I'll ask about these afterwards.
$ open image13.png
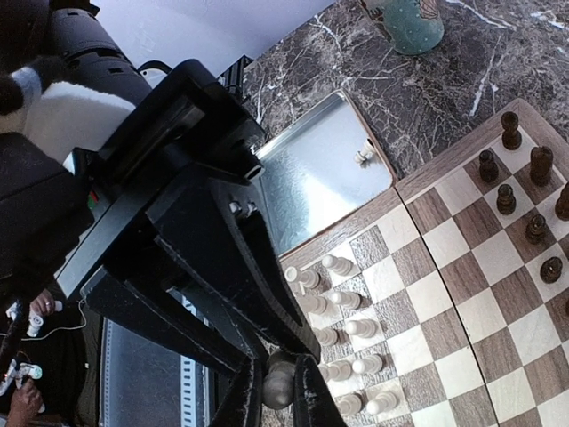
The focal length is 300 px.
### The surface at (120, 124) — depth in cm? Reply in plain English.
That's 8.3 centimetres.

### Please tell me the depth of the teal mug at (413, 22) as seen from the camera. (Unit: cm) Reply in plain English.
About 25.9 centimetres.

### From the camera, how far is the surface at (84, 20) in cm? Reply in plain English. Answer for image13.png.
11.5 centimetres.

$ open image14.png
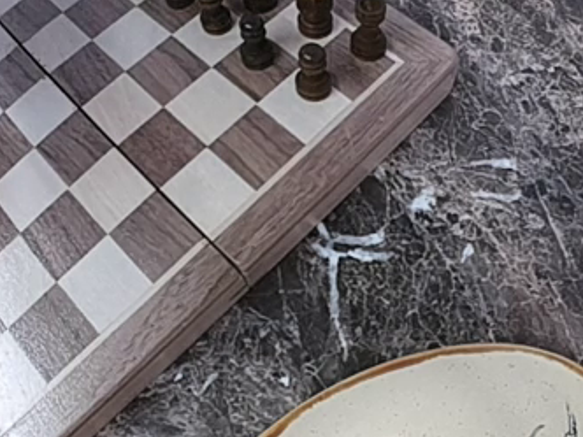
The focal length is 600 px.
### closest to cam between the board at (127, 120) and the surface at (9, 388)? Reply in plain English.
The surface at (9, 388), it seems.

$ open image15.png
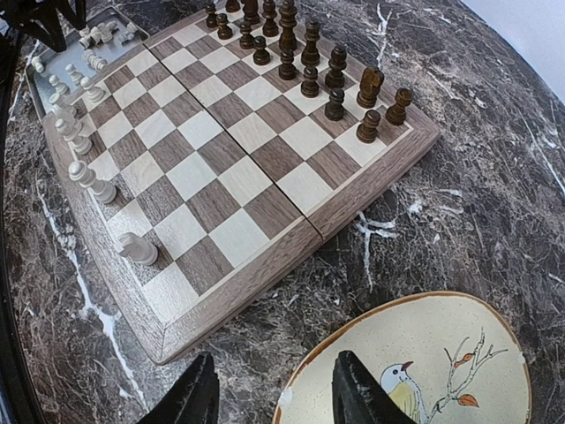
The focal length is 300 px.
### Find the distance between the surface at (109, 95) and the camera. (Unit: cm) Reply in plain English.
Roughly 25.5 centimetres.

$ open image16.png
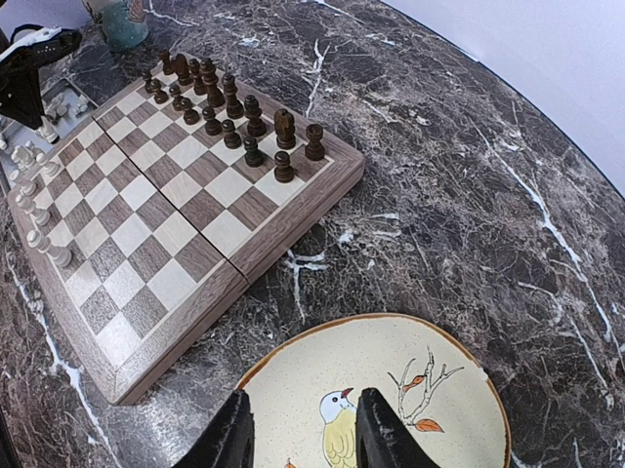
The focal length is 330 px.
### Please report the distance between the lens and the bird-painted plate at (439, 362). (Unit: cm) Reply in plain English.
About 21.0 centimetres.

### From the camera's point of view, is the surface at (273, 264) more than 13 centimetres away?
yes

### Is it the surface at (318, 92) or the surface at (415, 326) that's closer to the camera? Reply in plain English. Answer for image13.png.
The surface at (415, 326) is in front.

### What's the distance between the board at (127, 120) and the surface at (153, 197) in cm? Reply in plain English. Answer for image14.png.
Roughly 4.2 centimetres.

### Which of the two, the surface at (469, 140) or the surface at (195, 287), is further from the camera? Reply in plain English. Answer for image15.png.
Farther: the surface at (469, 140)

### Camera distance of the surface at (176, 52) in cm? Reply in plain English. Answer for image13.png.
60.8 centimetres.

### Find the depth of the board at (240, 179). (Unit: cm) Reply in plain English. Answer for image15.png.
Roughly 21.5 centimetres.

